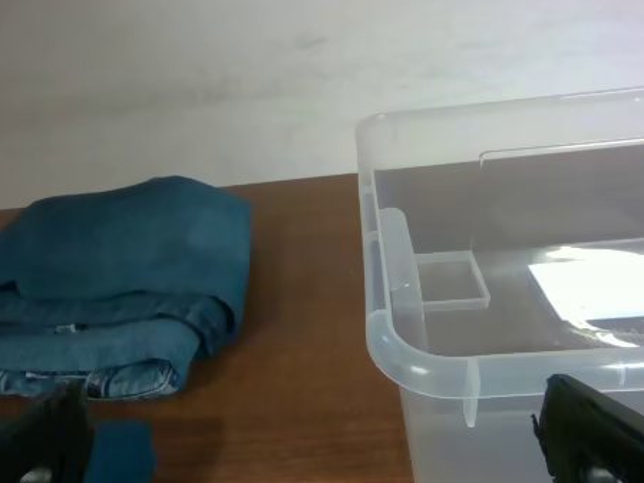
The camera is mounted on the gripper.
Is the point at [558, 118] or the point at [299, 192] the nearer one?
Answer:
point at [558, 118]
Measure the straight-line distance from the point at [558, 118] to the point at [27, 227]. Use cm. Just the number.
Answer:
48.5
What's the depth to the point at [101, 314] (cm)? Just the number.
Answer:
34.2
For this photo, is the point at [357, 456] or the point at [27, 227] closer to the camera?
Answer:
point at [357, 456]
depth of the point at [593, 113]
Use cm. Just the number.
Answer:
36.2
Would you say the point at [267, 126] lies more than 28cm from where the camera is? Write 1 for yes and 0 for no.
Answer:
1
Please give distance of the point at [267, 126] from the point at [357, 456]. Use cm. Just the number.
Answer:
43.4
